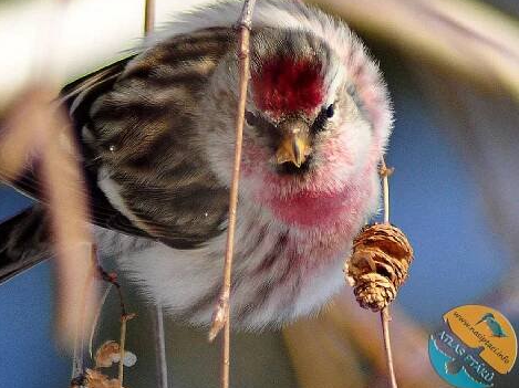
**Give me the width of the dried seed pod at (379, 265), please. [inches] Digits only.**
0.5

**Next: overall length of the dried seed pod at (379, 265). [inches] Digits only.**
0.7

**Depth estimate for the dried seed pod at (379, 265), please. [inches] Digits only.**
10.7

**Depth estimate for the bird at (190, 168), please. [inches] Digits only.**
11.7

